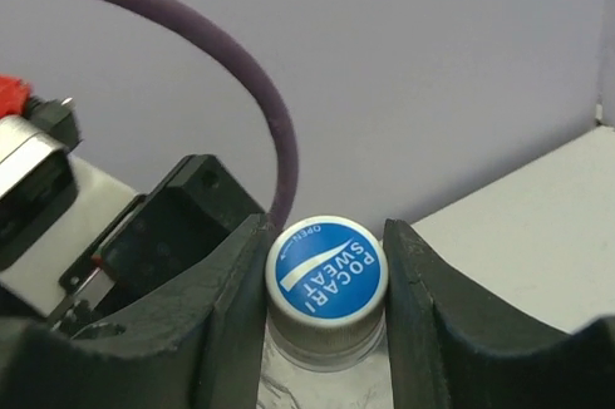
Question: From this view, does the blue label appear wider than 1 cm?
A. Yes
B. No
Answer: A

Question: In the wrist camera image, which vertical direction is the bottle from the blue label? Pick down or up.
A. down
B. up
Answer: A

